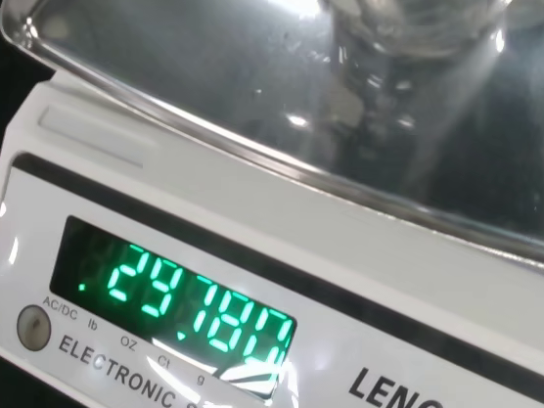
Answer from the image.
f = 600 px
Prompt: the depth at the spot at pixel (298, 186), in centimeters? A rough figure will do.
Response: 16 centimeters

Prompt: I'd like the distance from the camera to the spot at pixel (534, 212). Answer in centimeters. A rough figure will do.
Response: 14 centimeters

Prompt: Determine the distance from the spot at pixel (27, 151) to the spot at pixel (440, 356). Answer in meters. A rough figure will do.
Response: 0.13 meters

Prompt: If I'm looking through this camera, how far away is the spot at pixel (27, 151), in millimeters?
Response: 184 millimeters

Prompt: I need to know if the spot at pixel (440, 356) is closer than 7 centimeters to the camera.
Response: No

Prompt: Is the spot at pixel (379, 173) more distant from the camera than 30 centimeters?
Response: No

